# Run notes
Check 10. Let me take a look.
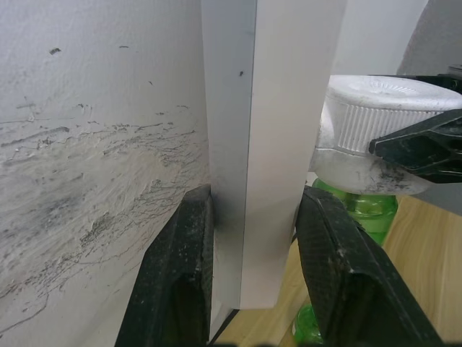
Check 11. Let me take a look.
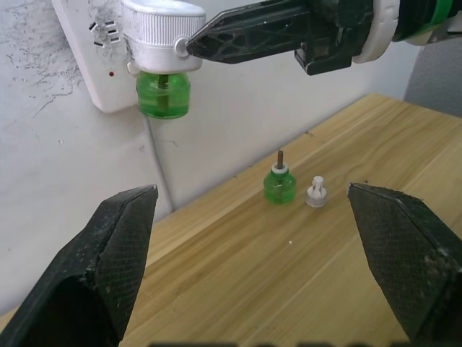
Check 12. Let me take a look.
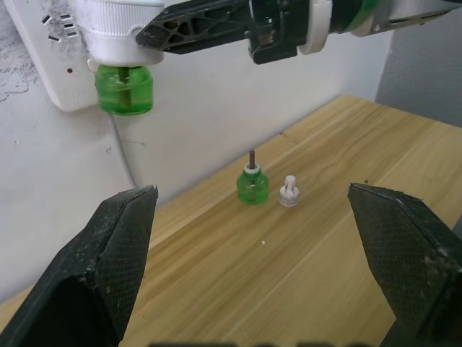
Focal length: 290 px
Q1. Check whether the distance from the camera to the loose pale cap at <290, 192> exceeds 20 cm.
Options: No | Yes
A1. Yes

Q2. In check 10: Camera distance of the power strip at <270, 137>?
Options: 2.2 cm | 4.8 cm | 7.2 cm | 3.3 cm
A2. 7.2 cm

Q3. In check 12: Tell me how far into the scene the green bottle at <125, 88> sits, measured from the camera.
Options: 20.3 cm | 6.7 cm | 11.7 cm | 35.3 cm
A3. 20.3 cm

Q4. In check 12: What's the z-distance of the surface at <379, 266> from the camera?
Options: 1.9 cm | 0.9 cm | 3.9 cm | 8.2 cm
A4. 8.2 cm

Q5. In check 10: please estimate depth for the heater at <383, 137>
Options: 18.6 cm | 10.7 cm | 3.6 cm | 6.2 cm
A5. 10.7 cm

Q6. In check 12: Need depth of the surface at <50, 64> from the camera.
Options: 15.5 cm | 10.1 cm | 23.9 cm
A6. 23.9 cm

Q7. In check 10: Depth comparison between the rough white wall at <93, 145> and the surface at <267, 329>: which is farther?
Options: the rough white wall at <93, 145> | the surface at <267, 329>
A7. the surface at <267, 329>

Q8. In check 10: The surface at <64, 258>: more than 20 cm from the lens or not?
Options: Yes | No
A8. No

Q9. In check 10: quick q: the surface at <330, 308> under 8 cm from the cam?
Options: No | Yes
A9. Yes

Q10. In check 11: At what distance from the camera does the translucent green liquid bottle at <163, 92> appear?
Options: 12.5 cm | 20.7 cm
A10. 20.7 cm

